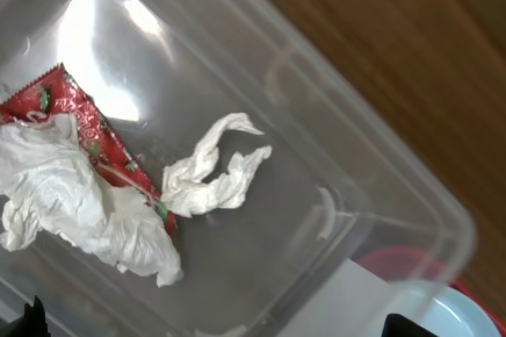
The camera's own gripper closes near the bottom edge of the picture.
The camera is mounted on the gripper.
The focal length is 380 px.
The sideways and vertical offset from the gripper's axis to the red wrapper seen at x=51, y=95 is 10.5 centimeters to the left and 2.6 centimeters up.
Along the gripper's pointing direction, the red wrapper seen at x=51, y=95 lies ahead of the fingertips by 17.2 centimeters.
